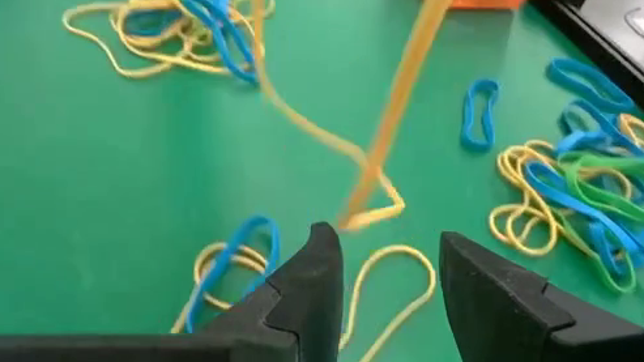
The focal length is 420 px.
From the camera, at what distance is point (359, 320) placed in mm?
194

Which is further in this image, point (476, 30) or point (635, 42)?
point (635, 42)

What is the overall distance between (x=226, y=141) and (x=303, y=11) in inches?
6.68

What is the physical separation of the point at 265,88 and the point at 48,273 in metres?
0.158

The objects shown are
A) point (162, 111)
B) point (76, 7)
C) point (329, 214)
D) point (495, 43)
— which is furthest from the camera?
point (495, 43)

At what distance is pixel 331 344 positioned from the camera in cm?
8.6

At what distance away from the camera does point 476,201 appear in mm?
248

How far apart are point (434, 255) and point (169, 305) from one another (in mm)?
130

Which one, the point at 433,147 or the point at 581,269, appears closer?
the point at 581,269

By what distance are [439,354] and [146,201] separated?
0.162 m

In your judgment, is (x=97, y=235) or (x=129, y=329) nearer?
(x=129, y=329)

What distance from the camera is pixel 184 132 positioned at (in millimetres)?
258

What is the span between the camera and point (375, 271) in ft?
0.694

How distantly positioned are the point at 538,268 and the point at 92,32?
0.333 metres

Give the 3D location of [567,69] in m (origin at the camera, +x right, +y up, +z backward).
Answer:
(0.217, 0.098, -0.354)

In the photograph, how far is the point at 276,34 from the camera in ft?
1.105

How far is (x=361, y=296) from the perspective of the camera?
20.2cm

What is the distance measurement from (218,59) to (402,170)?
0.505 feet

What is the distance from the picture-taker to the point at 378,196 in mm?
242

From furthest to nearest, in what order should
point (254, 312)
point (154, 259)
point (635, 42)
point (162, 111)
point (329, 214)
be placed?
point (635, 42) → point (162, 111) → point (329, 214) → point (154, 259) → point (254, 312)

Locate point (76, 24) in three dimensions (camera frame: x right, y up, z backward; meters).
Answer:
(-0.176, 0.113, -0.314)

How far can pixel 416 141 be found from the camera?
27.6 centimetres

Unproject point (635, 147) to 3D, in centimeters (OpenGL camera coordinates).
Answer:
(21.5, 2.3, -27.1)
